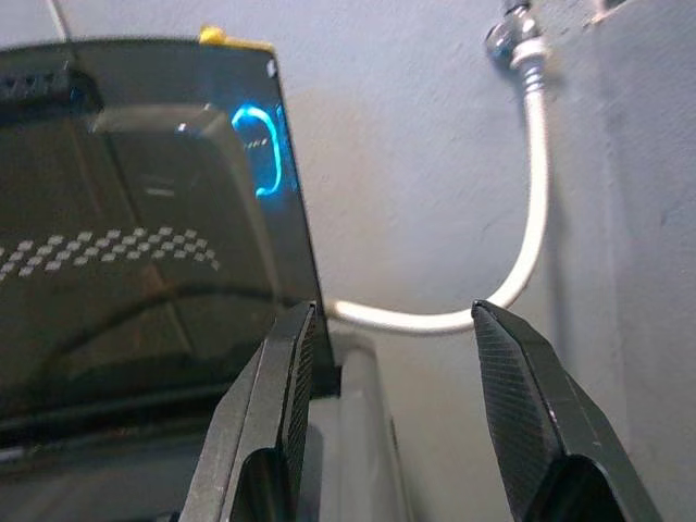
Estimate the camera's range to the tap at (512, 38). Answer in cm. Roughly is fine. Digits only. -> 45
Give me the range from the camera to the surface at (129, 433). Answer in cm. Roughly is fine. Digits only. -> 37
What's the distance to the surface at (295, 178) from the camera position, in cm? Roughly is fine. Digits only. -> 33
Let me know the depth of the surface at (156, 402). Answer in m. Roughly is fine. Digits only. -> 0.37
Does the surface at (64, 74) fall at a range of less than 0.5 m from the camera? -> Yes
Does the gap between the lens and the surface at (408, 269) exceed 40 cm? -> Yes
